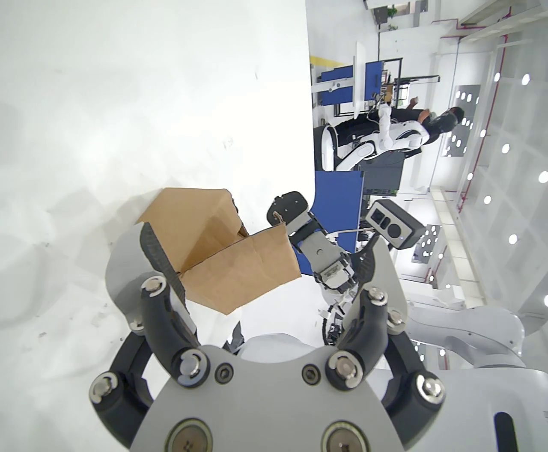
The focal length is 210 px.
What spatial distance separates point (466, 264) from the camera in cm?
480.6

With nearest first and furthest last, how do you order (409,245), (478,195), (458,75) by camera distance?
(409,245), (458,75), (478,195)

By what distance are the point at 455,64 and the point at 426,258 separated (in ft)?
16.331

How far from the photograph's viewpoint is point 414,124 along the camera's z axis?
195.3 cm

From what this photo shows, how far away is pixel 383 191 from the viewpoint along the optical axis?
545.8 cm

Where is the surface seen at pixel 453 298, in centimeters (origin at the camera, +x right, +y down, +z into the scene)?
(451.3, 162.7, 469.2)

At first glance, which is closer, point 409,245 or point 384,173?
point 409,245

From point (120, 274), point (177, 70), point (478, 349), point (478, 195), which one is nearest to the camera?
point (120, 274)

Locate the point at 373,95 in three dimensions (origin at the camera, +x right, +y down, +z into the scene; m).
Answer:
(1.292, -1.642, 2.386)

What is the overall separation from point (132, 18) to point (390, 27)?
7.583m

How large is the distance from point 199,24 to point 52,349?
0.337 metres

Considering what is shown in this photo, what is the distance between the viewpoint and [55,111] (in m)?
0.124

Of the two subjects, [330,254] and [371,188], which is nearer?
[330,254]

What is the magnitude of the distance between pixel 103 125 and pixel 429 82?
583.2cm

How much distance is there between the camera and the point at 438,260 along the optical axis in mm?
5408

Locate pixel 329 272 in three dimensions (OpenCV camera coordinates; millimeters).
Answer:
(81, 54, 267)

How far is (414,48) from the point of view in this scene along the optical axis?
4.726 metres

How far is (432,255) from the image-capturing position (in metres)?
5.504

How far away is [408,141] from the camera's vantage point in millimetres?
1941

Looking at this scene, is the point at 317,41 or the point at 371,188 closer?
the point at 317,41

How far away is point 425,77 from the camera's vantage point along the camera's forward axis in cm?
373.4

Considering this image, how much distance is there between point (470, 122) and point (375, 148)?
5.077m

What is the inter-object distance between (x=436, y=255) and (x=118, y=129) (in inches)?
282.81
